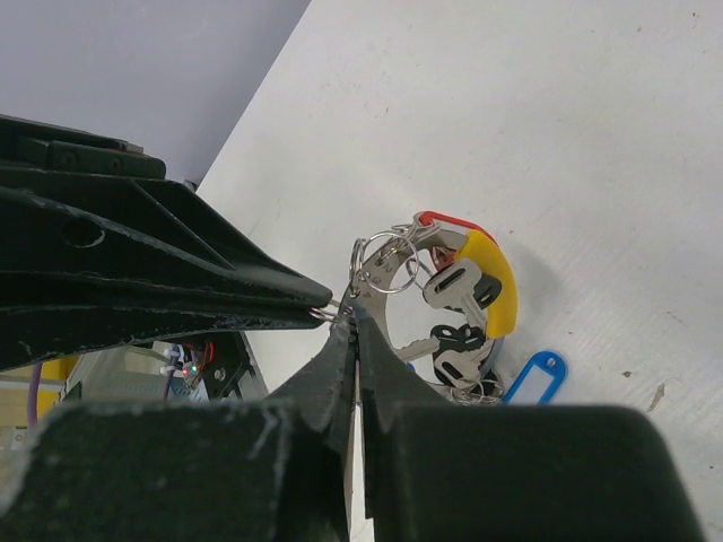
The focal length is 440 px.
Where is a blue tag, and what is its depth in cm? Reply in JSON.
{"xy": [543, 375], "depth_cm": 25.1}
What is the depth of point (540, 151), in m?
0.293
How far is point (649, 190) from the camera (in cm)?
24.0
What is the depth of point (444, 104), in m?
0.367
